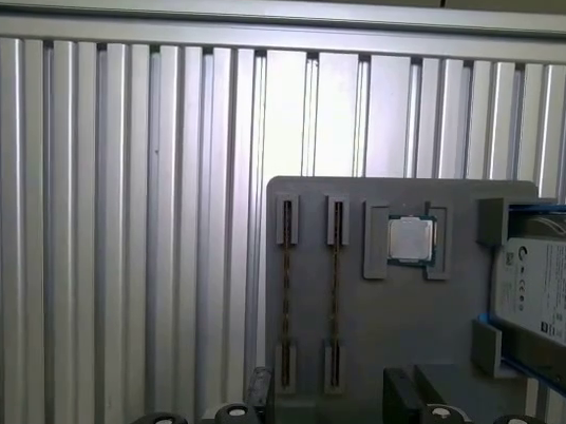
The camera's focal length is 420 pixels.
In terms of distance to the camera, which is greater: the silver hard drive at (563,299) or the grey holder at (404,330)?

The grey holder

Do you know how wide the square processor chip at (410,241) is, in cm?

3.2 cm

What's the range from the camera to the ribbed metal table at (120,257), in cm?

32.2 cm

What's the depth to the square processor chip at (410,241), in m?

0.306 m

